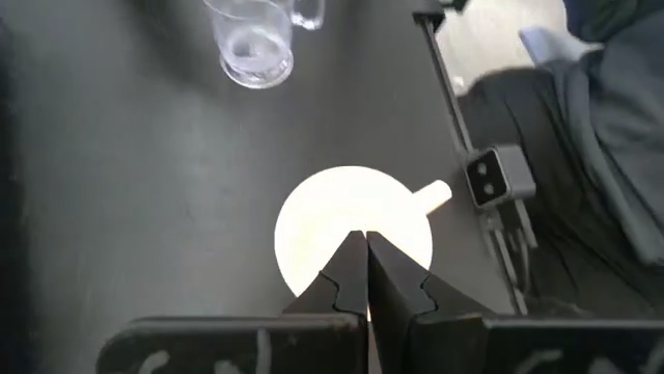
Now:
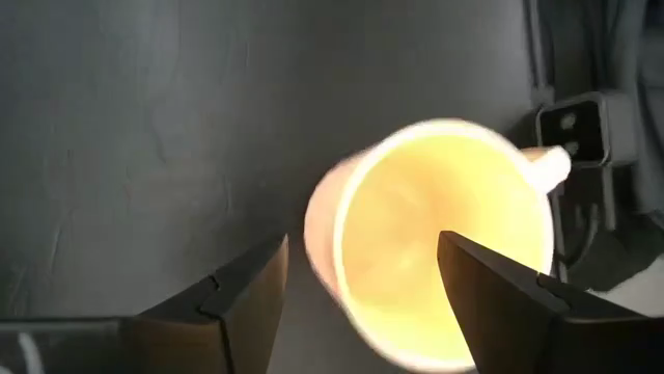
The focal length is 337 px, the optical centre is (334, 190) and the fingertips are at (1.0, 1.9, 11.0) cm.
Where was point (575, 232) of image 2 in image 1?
[515, 255]
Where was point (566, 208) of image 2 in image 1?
[505, 237]
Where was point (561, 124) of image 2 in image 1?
[479, 171]
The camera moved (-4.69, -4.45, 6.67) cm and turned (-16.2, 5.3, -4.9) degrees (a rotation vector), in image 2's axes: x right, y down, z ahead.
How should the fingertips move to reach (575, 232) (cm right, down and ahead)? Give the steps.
Match in image 1: (515, 255)
Lens distortion: small
With the camera's turn undone = (515, 255) rotated by (16.2, -5.3, 4.9) degrees = (472, 171)
Disparity in x = 472 − 575 = -103 px
Pixels from centre = 472 − 334 = 138 px
Depth = (focal length × move right − pixels from centre × move ahead) / disparity = (337 × (-4.69) − 138 × 6.67) / (-103) = (-1580.53 − 920.46) / (-103) = -2500.99 / (-103) = 24.3 cm
Right of the camera ≈ 17.6 cm
Down from the camera ≈ 3.0 cm
From the fingertips = (right, down, depth) − fingertips = (17.6, 3.0, 24.3) − (1.0, 1.9, 11.0) = (16.6, 1.1, 13.3) cm
Between the fingers? no
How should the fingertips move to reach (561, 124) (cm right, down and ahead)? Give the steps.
Match in image 1: (479, 171)
Lens distortion: small
With the camera's turn undone = (479, 171) rotated by (16.2, -5.3, 4.9) degrees = (455, 85)
Disparity in x = 455 − 561 = -106 px
Pixels from centre = 455 − 334 = 121 px
Depth = (focal length × move right − pixels from centre × move ahead) / disparity = (337 × (-4.69) − 121 × 6.67) / (-106) = (-1580.53 − 807.07) / (-106) = -2387.6 / (-106) = 22.5 cm
Right of the camera ≈ 15.4 cm
Down from the camera ≈ -4.5 cm
From the fingertips = (right, down, depth) − fingertips = (15.4, -4.5, 22.5) − (1.0, 1.9, 11.0) = (14.4, -6.4, 11.5) cm
Between the fingers? no
